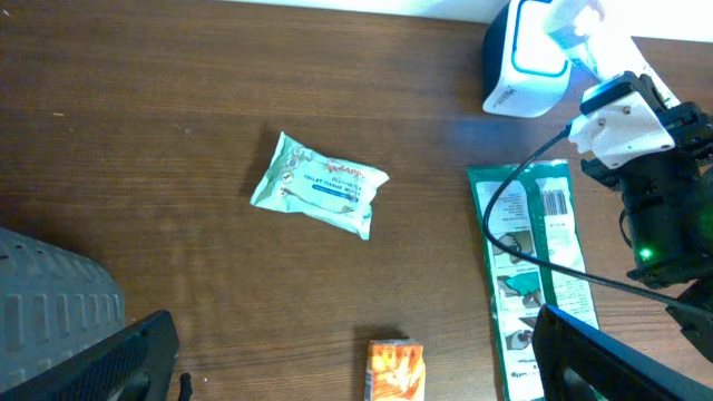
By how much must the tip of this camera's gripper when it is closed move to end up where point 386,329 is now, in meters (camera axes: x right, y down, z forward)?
(0.031, 0.104, 0.294)

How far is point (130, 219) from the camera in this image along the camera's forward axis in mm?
363

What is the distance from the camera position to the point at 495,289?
405mm

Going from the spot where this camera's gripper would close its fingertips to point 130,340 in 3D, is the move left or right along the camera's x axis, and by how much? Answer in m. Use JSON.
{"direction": "left", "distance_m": 0.047}

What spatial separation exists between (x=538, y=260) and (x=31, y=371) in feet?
1.382

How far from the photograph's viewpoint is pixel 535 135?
0.478 meters

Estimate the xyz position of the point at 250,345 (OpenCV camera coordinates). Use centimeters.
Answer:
(-10.8, 14.5, 36.0)

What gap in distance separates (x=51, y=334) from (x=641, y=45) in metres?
0.767

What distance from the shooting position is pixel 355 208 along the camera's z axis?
37.5 cm

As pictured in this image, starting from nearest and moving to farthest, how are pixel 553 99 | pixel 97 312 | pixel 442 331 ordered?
pixel 97 312 → pixel 442 331 → pixel 553 99

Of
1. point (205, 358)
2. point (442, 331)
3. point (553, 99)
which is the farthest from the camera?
point (553, 99)

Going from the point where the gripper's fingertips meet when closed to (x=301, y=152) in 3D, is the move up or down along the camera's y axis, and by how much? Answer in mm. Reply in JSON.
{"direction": "up", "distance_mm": 84}

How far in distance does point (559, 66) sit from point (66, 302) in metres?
0.516

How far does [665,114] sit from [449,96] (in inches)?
8.83

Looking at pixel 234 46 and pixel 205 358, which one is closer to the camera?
pixel 205 358

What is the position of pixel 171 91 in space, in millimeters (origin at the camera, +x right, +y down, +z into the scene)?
(-208, -121, 398)

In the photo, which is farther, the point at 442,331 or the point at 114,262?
the point at 442,331

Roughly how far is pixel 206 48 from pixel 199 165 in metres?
0.142

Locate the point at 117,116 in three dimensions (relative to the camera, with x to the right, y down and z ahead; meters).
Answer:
(-0.257, -0.090, 0.382)

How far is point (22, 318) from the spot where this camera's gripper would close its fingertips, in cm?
19.1

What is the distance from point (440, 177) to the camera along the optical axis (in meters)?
0.439

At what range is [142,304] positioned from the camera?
13.72 inches

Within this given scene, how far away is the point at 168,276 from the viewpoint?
1.176 ft

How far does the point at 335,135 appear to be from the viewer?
42.5 cm

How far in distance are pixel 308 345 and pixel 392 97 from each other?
0.303m

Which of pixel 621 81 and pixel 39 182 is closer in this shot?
pixel 621 81

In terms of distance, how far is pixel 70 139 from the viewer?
368mm
